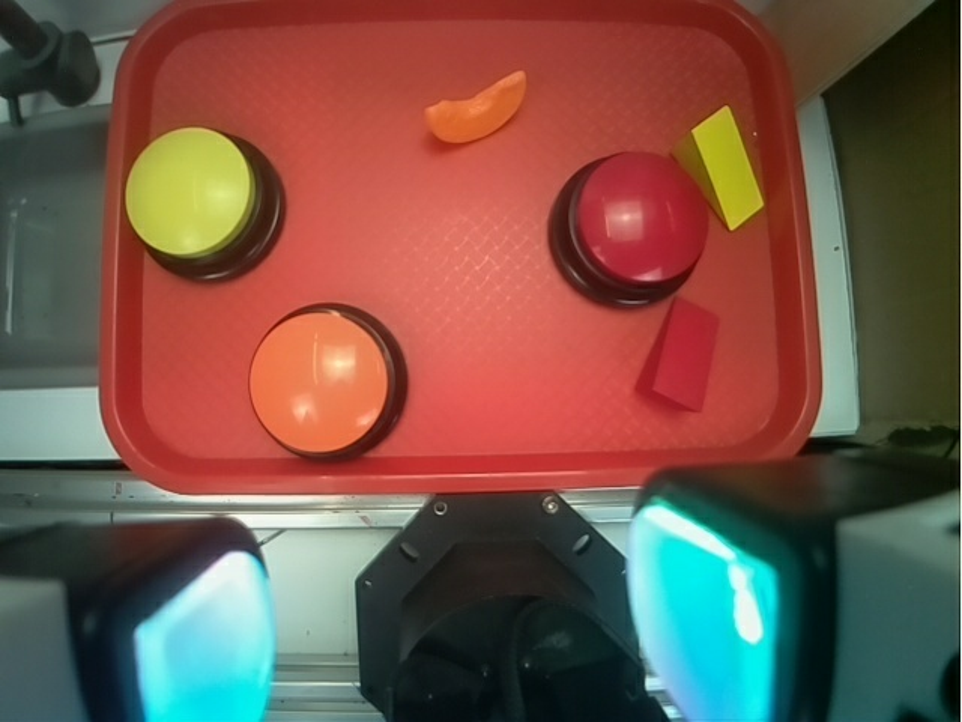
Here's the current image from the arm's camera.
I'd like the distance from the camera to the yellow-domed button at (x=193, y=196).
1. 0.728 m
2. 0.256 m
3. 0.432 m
2

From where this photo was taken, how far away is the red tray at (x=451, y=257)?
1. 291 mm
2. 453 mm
1

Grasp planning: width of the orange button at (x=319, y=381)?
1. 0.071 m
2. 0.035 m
1

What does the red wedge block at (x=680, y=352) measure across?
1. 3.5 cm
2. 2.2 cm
1

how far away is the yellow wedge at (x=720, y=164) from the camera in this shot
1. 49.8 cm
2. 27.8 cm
2

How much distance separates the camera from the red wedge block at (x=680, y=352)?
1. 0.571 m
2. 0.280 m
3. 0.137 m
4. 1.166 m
2

